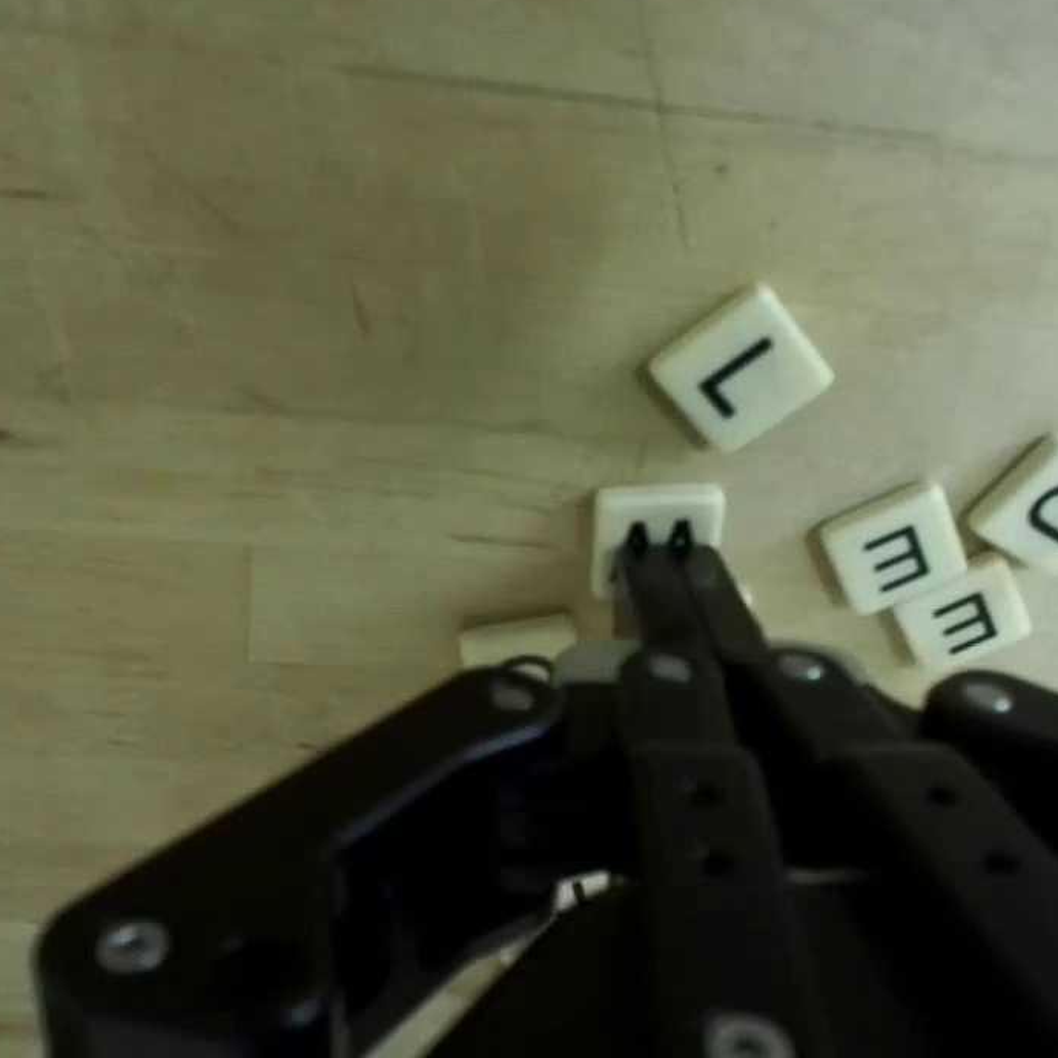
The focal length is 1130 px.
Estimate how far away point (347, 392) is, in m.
0.155
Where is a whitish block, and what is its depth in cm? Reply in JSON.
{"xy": [740, 369], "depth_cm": 15.3}
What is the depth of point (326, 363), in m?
0.152
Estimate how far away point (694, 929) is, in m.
0.078
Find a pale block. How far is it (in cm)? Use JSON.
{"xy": [891, 541], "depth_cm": 17.1}
